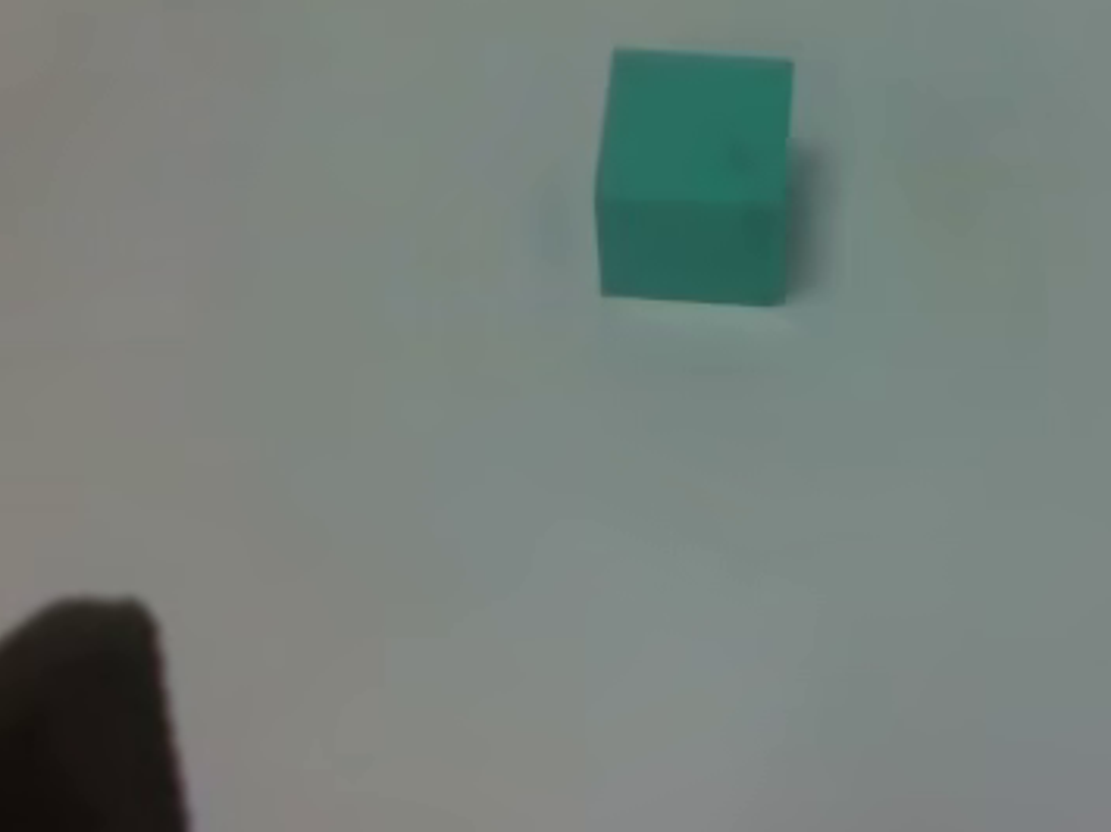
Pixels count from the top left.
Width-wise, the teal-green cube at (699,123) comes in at 40 mm.
